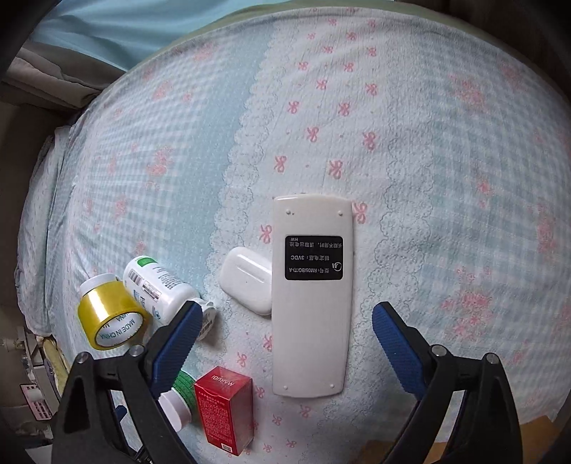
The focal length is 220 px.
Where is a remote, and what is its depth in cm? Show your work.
Pixel: (311, 296)
Edge pixels: (272, 295), (352, 296)
Apparent span = √((352 - 272)² + (296 - 295)²) = 80 px
True span ≈ 5.9 cm
Depth = focal length · true span / apparent span = 220 · 5.9 / 80 = 16.2 cm
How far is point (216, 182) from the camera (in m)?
0.200
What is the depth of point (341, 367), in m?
0.151
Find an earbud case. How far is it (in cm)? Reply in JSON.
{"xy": [246, 280], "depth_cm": 16.9}
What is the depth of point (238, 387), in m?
0.164
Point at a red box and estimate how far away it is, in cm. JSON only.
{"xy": [225, 409], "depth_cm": 14.7}
